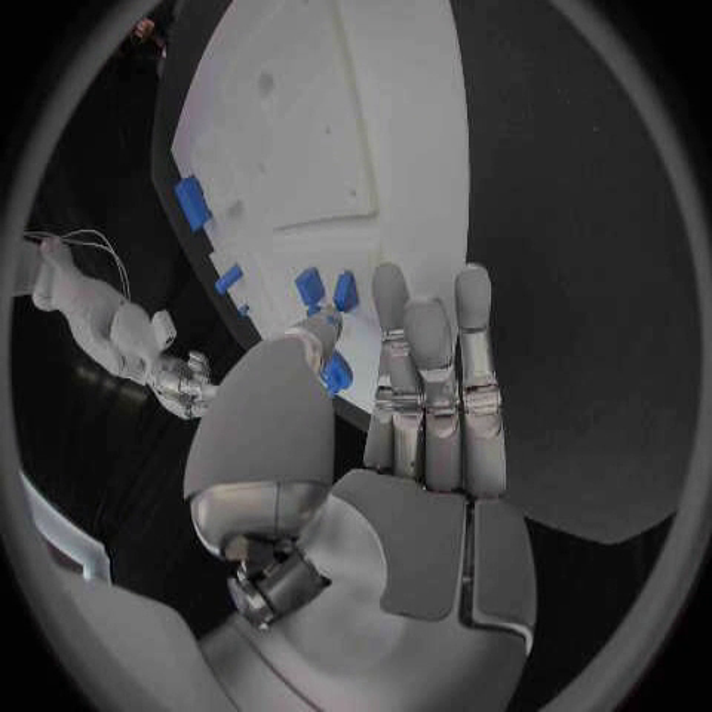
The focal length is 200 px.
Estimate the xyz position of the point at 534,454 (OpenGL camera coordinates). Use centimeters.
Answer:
(17.5, -8.0, -14.8)

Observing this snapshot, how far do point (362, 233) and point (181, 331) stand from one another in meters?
1.315

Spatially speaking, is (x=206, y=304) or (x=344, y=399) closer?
(x=344, y=399)

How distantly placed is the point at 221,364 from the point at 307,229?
4.480 feet

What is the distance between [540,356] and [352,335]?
0.160 meters

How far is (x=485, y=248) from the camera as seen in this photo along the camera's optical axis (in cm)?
8.8

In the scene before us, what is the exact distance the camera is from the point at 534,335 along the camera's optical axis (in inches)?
3.75

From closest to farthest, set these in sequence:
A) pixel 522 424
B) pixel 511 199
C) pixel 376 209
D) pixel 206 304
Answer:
pixel 511 199 → pixel 376 209 → pixel 522 424 → pixel 206 304

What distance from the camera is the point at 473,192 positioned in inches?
2.95

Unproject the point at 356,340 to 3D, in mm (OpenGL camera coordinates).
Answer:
(-3, 12, -201)

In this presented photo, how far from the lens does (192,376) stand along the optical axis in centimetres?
28.8

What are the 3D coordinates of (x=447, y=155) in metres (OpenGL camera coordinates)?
(0.040, 0.074, -0.071)

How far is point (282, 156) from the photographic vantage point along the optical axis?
0.105m

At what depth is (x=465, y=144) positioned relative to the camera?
64mm

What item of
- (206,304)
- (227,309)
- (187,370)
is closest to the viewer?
(187,370)

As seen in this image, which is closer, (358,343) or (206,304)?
(358,343)

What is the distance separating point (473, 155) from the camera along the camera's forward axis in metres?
0.065

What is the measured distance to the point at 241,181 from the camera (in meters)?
0.143

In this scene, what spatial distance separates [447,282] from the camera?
11.1 centimetres

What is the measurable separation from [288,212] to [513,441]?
0.258 m

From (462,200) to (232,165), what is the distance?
19.7 cm

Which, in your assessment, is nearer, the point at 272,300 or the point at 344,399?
the point at 272,300

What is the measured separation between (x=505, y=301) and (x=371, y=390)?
0.581ft
